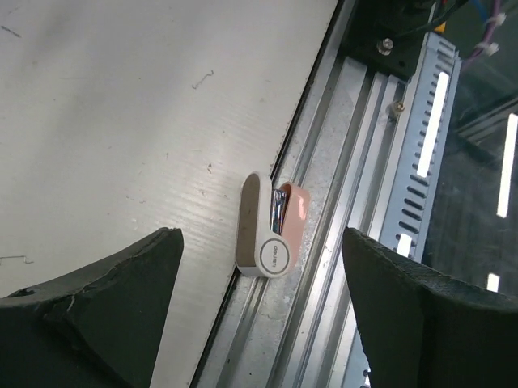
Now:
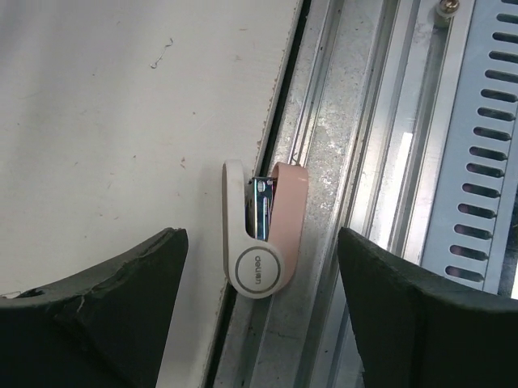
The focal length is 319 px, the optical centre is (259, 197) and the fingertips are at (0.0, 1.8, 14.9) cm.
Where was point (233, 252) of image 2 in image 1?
[259, 240]
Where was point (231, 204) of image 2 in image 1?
[261, 204]
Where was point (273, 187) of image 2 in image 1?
[287, 198]
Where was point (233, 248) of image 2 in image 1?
[259, 237]
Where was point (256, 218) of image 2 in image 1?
[272, 218]
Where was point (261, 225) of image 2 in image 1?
[276, 224]
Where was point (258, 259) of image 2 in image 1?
[275, 248]
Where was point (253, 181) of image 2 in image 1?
[273, 191]
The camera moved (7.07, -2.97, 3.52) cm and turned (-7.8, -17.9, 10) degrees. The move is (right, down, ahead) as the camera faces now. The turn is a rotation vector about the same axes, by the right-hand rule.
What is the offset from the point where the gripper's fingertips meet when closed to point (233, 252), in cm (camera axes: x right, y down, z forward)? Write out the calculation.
In image 1: (259, 240)
Lens distortion: small
Without the rotation = (259, 240) rotated by (7.8, 17.9, -10) degrees = (365, 188)
Disparity in x = 365 - 233 = 132 px
Pixels from centre = 365 - 259 = 106 px
Depth = (focal length * move right - pixels from centre * move ahead) / disparity = (319 * 7.07 - 106 * 3.52) / 132 = (2255.33 - 373.12) / 132 = 1882.21 / 132 = 14.3 cm
Right of the camera = (x - centre x) * depth / focal length = (233 - 259) * 14.3 / 319 = -1.2 cm
Down from the camera = (y - centre y) * depth / focal length = (252 - 197) * 14.3 / 319 = 2.5 cm
From the fingertips = (right, down, depth) - fingertips = (-1.2, 2.5, 14.3) - (0.0, 1.8, 14.9) = (-1.2, 0.7, -0.6) cm
Would the fingertips close on that exact spot? yes
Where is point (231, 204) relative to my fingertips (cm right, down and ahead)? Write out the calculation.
In image 1: (261, 204)
Lens distortion: small
Without the rotation = (261, 204) rotated by (7.8, 17.9, -10) degrees = (362, 150)
Disparity in x = 362 - 231 = 131 px
Pixels from centre = 362 - 259 = 103 px
Depth = (focal length * move right - pixels from centre * move ahead) / disparity = (319 * 7.07 - 103 * 3.52) / 131 = (2255.33 - 362.56) / 131 = 1892.77 / 131 = 14.4 cm
Right of the camera = (x - centre x) * depth / focal length = (231 - 259) * 14.4 / 319 = -1.3 cm
Down from the camera = (y - centre y) * depth / focal length = (204 - 197) * 14.4 / 319 = 0.3 cm
From the fingertips = (right, down, depth) - fingertips = (-1.3, 0.3, 14.4) - (0.0, 1.8, 14.9) = (-1.3, -1.5, -0.5) cm
Would the fingertips close on that exact spot? maybe
